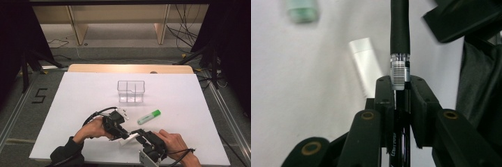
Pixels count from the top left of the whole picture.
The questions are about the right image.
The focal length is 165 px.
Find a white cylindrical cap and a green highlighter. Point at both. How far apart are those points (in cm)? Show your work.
White cylindrical cap: pixel (367, 62), depth ≈ 14.1 cm
Green highlighter: pixel (302, 4), depth ≈ 14.1 cm
Gap in the image plane ≈ 7.6 cm
Depth gap = 14.1 - 14.1 = 0.0 cm
Distance = √(gap in the image plane² + depth gap²) = √(7.6² + 0.0²) = 7.6 cm
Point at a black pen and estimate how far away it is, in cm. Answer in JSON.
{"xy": [399, 32], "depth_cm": 8.9}
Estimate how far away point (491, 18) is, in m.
0.10
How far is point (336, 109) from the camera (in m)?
0.14
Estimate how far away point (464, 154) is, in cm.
4.2
